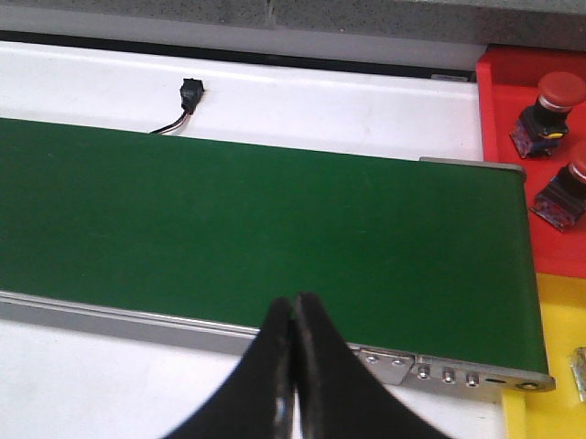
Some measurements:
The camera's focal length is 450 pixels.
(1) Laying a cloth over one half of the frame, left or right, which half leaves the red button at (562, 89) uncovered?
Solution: left
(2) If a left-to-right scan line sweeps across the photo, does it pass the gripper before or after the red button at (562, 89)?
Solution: before
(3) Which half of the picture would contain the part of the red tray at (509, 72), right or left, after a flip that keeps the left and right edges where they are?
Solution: right
